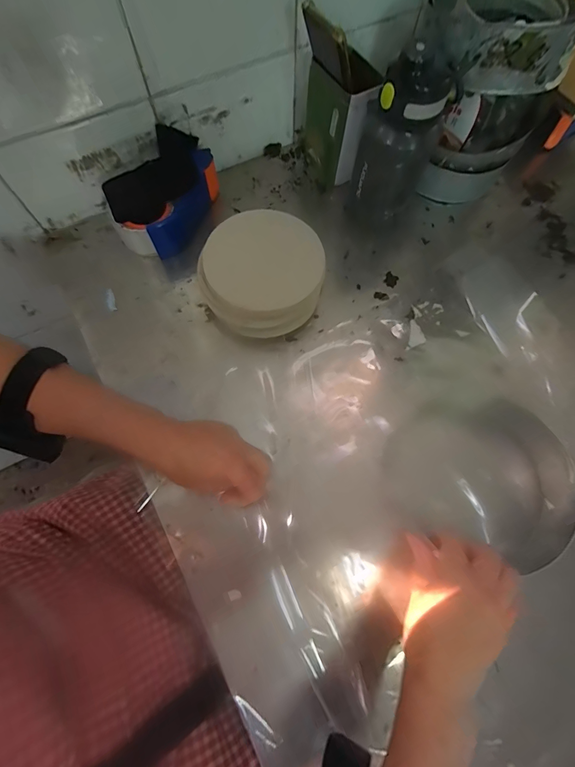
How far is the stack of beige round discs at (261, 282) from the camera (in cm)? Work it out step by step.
Edges: (261, 209), (261, 338)
Actual size ≈ 16.3 cm
Size in the image = 338 − 209 = 129 px
Focal length ≈ 360 px
Depth = focal length × actual size / size in the image = 360 × 16.3 / 129 = 45.5 cm
